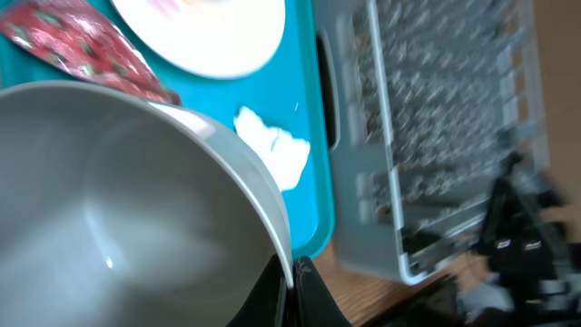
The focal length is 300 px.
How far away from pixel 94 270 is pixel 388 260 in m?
0.29

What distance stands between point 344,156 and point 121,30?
0.892 feet

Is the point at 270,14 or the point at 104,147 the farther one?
the point at 270,14

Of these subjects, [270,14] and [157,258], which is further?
[270,14]

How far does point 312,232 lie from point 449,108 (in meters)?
0.35

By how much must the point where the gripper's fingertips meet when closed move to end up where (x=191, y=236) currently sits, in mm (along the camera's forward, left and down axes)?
(54, 50, 3)

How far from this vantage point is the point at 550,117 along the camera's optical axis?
0.72m

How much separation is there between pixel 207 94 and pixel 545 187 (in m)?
0.39

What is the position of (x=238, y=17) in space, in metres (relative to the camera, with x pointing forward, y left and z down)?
(0.324, 0.058, -0.162)

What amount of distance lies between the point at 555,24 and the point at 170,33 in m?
0.87

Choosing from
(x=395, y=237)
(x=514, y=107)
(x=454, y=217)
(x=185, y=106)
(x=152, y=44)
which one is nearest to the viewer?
(x=152, y=44)

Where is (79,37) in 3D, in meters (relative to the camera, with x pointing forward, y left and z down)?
(0.228, 0.165, -0.099)

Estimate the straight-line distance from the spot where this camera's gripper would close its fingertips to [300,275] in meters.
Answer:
0.02

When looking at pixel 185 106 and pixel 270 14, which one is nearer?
pixel 185 106

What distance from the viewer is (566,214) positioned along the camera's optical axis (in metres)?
0.71

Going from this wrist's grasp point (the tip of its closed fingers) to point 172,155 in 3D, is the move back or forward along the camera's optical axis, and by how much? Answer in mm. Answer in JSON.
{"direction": "forward", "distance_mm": 34}

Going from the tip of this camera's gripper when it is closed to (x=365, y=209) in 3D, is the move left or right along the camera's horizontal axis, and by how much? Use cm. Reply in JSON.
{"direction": "right", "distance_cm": 9.2}

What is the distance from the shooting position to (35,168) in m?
0.11

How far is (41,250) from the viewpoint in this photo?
0.405ft

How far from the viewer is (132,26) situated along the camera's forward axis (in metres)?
0.25

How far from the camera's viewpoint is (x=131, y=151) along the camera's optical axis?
13.0 cm

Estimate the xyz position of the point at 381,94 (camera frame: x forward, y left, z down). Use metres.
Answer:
(0.323, -0.100, -0.076)

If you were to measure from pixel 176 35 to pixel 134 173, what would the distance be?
0.661 feet

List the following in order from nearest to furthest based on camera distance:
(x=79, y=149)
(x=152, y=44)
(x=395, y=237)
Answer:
(x=79, y=149) → (x=152, y=44) → (x=395, y=237)

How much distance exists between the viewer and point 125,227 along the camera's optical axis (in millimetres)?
146

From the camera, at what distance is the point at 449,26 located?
51.9 cm

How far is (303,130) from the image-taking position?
15.11 inches
